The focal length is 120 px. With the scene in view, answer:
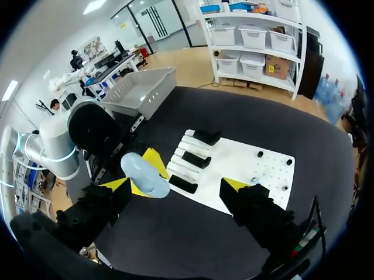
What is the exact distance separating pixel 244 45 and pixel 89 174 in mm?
1628

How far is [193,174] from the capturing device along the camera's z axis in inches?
10.46

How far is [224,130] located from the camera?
1.017 feet

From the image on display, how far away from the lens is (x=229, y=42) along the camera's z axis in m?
1.01

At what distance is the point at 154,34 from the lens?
2.83 metres

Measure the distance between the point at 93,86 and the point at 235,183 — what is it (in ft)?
10.49

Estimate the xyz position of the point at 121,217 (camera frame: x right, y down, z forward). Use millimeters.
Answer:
(-172, 210, 249)

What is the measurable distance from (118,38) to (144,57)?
1.66 m

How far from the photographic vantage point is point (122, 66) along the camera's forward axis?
131.4cm

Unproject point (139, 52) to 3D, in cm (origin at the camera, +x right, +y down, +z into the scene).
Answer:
(-164.4, -311.3, 336.8)

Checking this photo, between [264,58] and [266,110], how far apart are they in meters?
1.43

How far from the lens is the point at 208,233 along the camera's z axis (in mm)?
192

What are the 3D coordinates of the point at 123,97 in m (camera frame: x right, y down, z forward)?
(-0.343, -0.231, 0.578)

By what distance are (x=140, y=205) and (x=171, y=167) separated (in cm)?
12.6

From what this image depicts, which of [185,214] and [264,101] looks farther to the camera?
[264,101]

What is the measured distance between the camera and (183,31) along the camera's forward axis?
2.51m

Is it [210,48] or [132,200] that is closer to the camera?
[132,200]

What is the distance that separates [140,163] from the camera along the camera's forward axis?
0.11 meters

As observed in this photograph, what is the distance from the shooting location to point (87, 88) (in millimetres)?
2046

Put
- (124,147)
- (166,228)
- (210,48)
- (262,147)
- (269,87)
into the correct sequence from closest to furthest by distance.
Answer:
(124,147) < (166,228) < (262,147) < (210,48) < (269,87)

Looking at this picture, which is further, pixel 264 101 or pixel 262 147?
pixel 264 101

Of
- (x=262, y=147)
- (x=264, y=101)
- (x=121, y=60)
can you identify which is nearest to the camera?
(x=262, y=147)

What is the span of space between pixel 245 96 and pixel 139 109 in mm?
342
